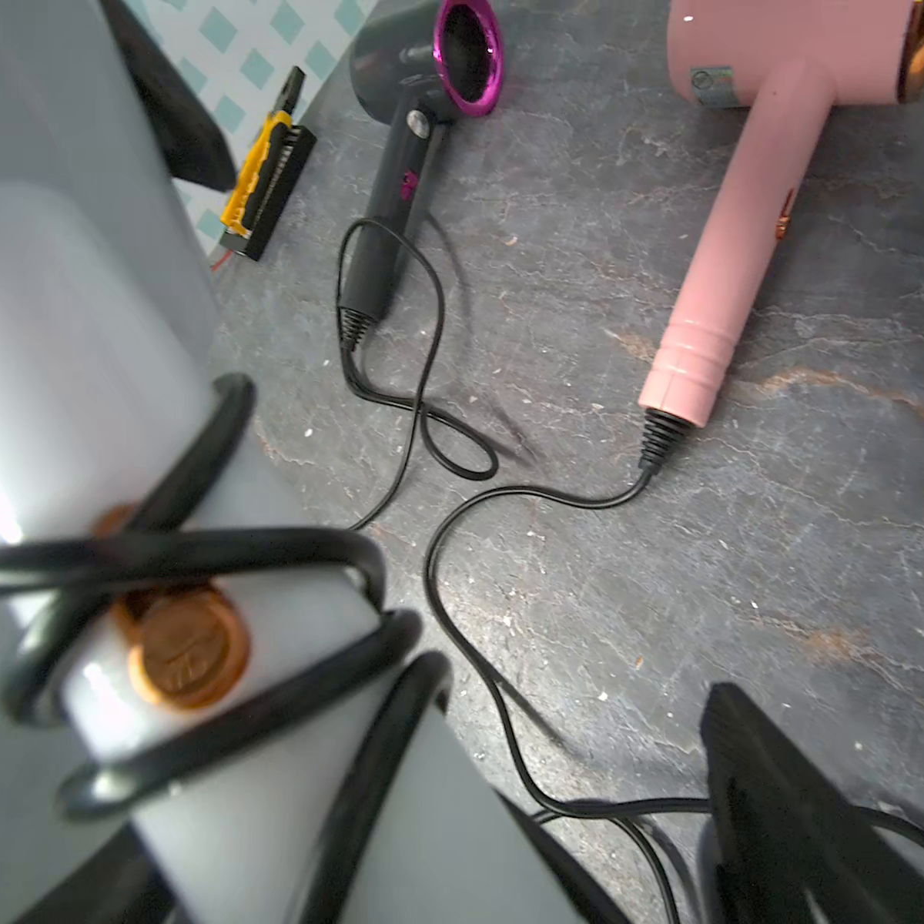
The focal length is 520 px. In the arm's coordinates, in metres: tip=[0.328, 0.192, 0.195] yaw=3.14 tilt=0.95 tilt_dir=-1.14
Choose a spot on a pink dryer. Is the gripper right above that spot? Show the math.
Pink dryer: pixel (792, 71)
Going straight down, the gripper lands at: (679, 694)
Gap right in the picture: about 0.094 m
Gap up in the picture: about 0.254 m
Picture right, in the arm's axes = (cos(yaw), sin(yaw)) = (cos(3.14), sin(3.14)) = (-1.000, 0.002)
Picture up, in the arm's axes = (-sin(yaw), cos(yaw)) = (-0.002, -1.000)
Move = gap right * picture right + gap up * picture up = 0.094 * (-1.000, 0.002) + 0.254 * (-0.002, -1.000) = (-0.095, -0.254) m
Target = tip + move = (0.328, 0.192) + (-0.095, -0.254) = (0.233, -0.062) m
Distance to move = sqrt((-0.095)^2 + (-0.254)^2) = 0.271 m
Lined up (within 0.02 m)? 0.271 >= 0.02, so no
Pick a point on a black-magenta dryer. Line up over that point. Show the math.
Black-magenta dryer: pixel (416, 105)
Going straight down, the gripper lands at: (679, 694)
Gap right in the picture: about -0.136 m
Gap up in the picture: about 0.387 m
Picture right, in the arm's axes = (cos(yaw), sin(yaw)) = (cos(3.14), sin(3.14)) = (-1.000, 0.002)
Picture up, in the arm's axes = (-sin(yaw), cos(yaw)) = (-0.002, -1.000)
Move = gap right * picture right + gap up * picture up = -0.136 * (-1.000, 0.002) + 0.387 * (-0.002, -1.000) = (0.135, -0.387) m
Target = tip + move = (0.328, 0.192) + (0.135, -0.387) = (0.463, -0.195) m
Distance to move = sqrt(0.135^2 + (-0.387)^2) = 0.410 m
Lined up to begin with (within 0.02 m)? 0.410 >= 0.02, so no
